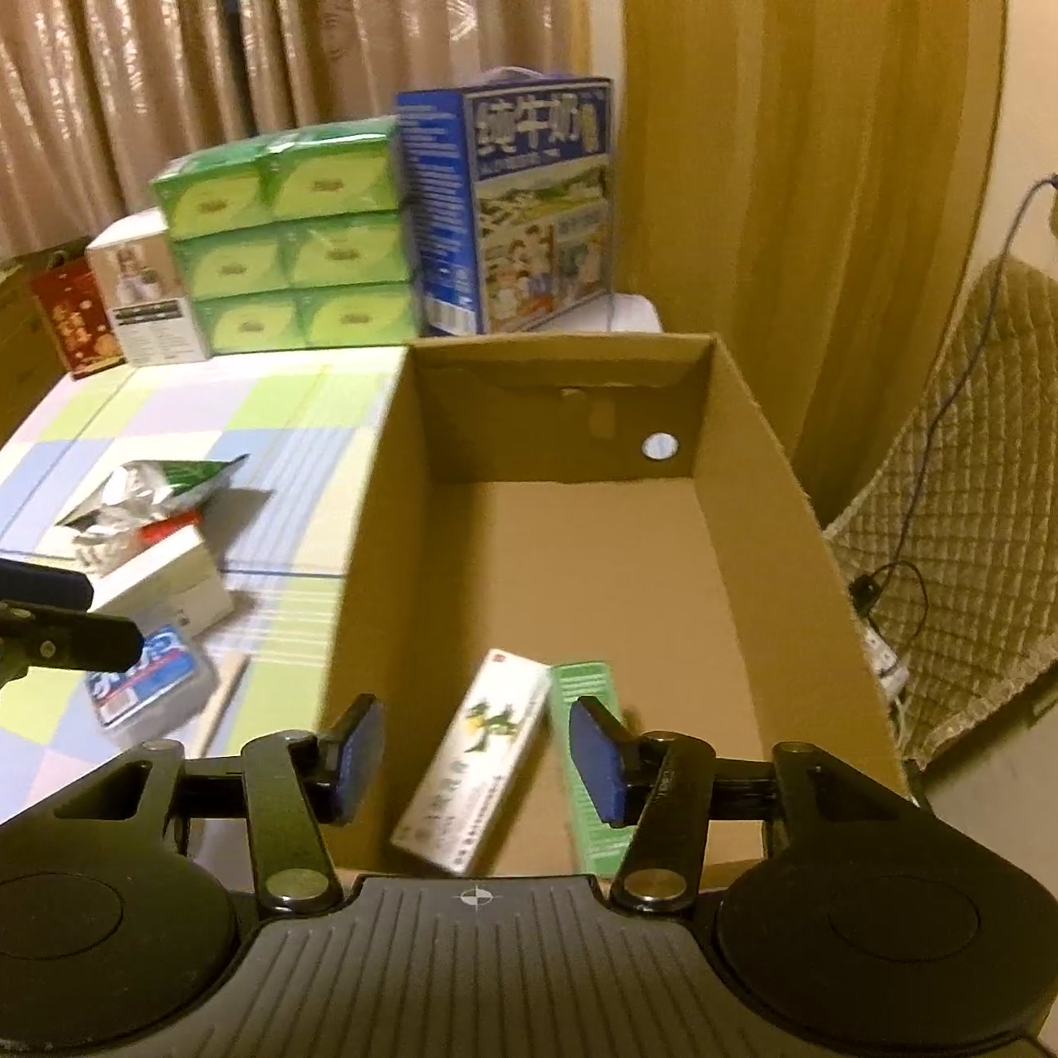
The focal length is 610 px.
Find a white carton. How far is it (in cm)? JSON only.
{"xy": [447, 817], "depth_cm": 28.6}
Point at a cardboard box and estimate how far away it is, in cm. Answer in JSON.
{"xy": [506, 167], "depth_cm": 48.8}
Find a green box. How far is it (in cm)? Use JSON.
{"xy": [230, 262], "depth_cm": 57.0}
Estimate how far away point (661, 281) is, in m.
0.675
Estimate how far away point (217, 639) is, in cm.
40.5
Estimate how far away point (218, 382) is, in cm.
63.8
